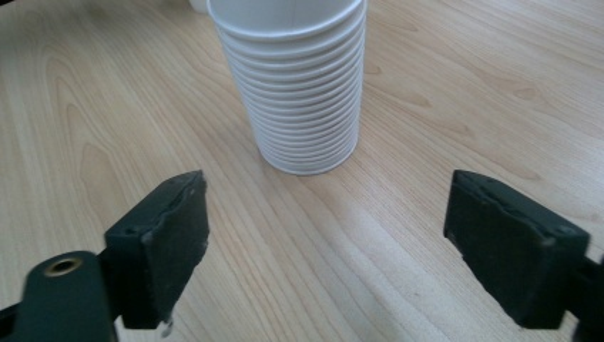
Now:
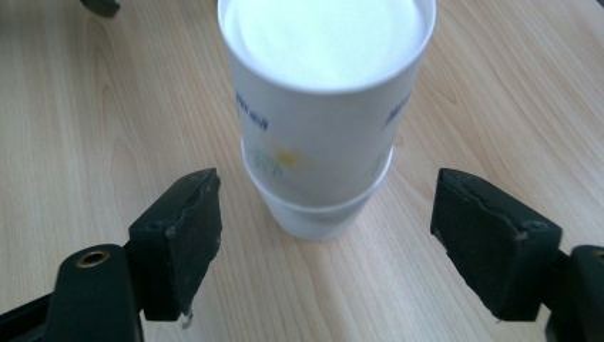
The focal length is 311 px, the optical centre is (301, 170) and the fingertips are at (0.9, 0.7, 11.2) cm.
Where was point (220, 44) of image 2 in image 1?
[180, 46]
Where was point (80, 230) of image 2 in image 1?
[48, 238]
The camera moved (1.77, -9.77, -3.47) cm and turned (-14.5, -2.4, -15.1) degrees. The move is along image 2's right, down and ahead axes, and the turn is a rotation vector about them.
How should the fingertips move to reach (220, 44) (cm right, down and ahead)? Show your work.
Match in image 1: (180, 46)
Lens distortion: small
Corrected for the turn = (180, 46) rotated by (14.5, 2.4, 15.1) degrees = (229, -86)
Shift in y = -86 - 44 = -130 px
Pixels from centre = -86 - 170 = -256 px
Depth = (focal length * move down - pixels from centre * move ahead) / shift = (311 * (-9.77) - (-256) * (-3.47)) / (-130) = (-3038.47 - 888.32) / (-130) = -3926.79 / (-130) = 30.2 cm
Right of the camera = (x - centre x) * depth / focal length = (220 - 301) * 30.2 / 311 = -7.9 cm
Down from the camera = (y - centre y) * depth / focal length = (44 - 170) * 30.2 / 311 = -12.2 cm
Offset = (right, down, depth) - fingertips = (-7.9, -12.2, 30.2) - (0.9, 0.7, 11.2) = (-8.8, -12.9, 19.0) cm
Would the fingertips close on that exact spot? no
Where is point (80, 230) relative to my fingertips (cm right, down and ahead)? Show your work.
Match in image 1: (48, 238)
Lens distortion: small
Corrected for the turn = (48, 238) rotated by (14.5, 2.4, 15.1) degrees = (70, 94)
Shift in y = 94 - 230 = -136 px
Pixels from centre = 94 - 170 = -76 px
Depth = (focal length * move down - pixels from centre * move ahead) / shift = (311 * (-9.77) - (-76) * (-3.47)) / (-136) = (-3038.47 - 263.72) / (-136) = -3302.19 / (-136) = 24.3 cm
Right of the camera: about -17.5 cm
Down from the camera: about 4.7 cm
Offset = (right, down, depth) - fingertips = (-17.5, 4.7, 24.3) - (0.9, 0.7, 11.2) = (-18.4, 4.0, 13.1) cm
Would the fingertips close on that exact spot? no
